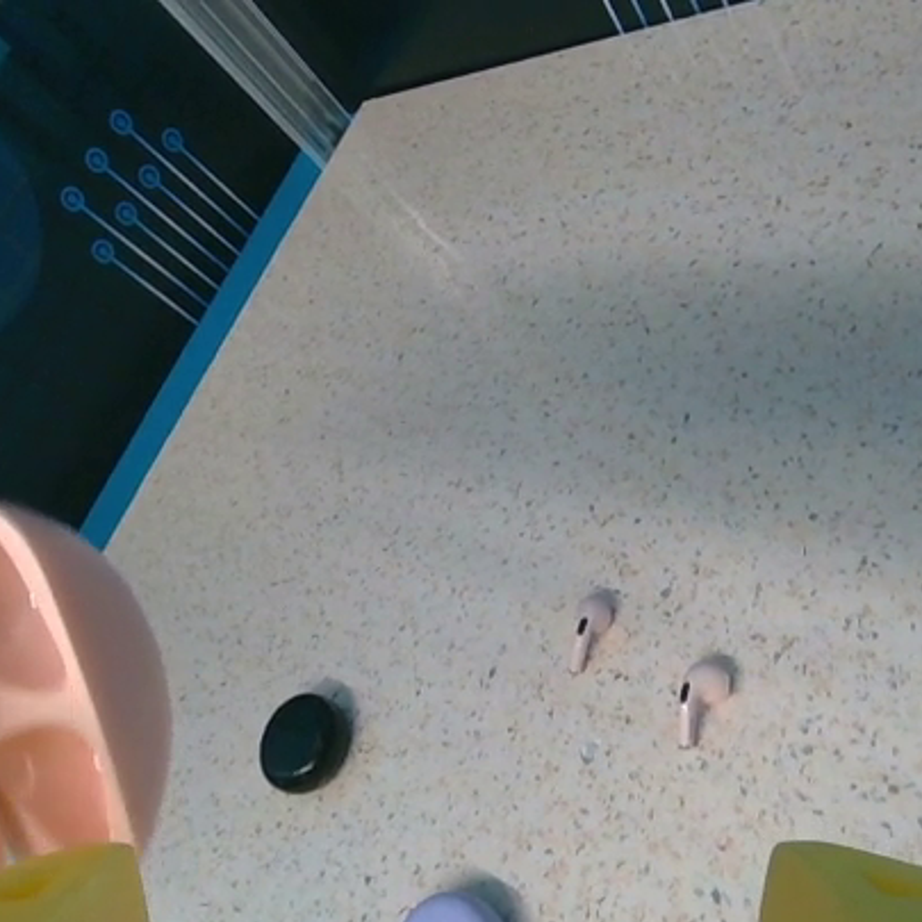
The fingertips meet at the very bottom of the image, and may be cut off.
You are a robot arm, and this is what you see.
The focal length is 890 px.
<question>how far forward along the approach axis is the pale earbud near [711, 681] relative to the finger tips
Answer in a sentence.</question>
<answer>The pale earbud near [711, 681] is 202 mm ahead.</answer>
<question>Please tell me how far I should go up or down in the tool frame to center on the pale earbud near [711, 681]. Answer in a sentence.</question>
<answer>Shift 112 mm down.</answer>
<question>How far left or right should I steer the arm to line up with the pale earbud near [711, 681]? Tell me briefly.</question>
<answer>97 mm right, roughly.</answer>
